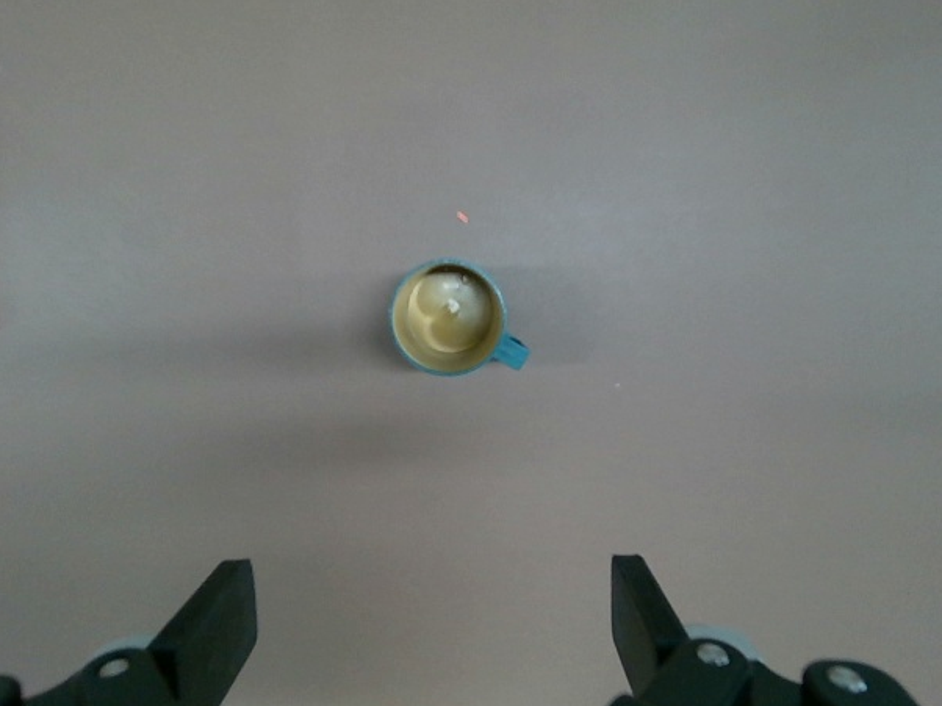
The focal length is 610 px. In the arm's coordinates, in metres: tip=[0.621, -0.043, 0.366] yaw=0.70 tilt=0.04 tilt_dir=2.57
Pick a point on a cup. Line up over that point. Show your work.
Cup: pixel (451, 320)
Going straight down, the gripper lands at: (461, 382)
Offset right in the image ≈ -0.008 m
Offset up in the image ≈ 0.054 m
Image right, in the arm's axes = (cos(yaw), sin(yaw)) = (cos(0.70), sin(0.70)) = (0.765, 0.644)
Image up, in the arm's axes = (-sin(yaw), cos(yaw)) = (-0.644, 0.765)
Move = offset right * image right + offset up * image up = -0.008 * (0.765, 0.644) + 0.054 * (-0.644, 0.765) = (-0.041, 0.036) m
Goal = tip + move = (0.621, -0.043) + (-0.041, 0.036) = (0.580, -0.007) m
Distance to move = sqrt((-0.041)^2 + 0.036^2) = 0.055 m
Lined up before moving (within 0.02 m)? 0.055 >= 0.02, so no
